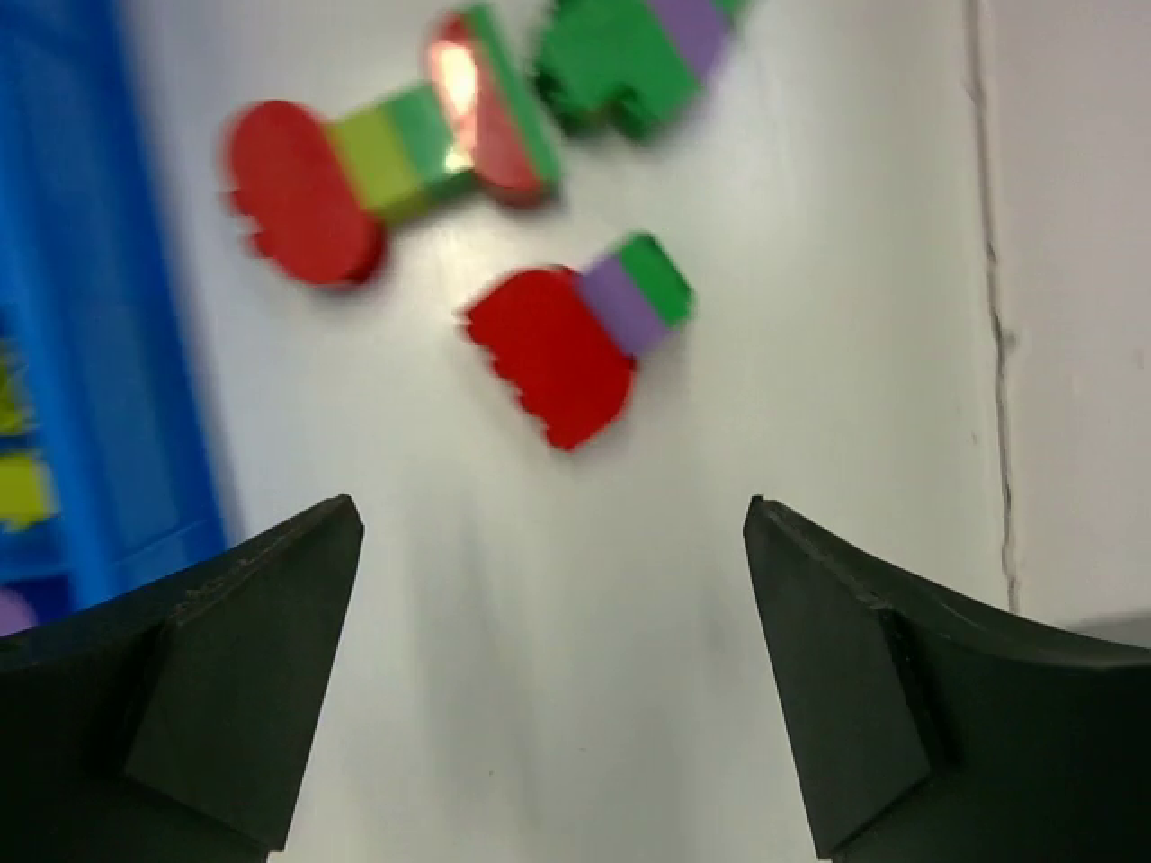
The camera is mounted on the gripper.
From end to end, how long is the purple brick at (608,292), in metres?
0.031 m.
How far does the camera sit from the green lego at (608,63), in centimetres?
23.9 cm.
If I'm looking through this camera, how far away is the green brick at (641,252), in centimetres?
22.3 cm.
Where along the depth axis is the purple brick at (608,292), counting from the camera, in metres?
0.223 m.
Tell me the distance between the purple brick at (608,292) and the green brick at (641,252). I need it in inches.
0.6 in.
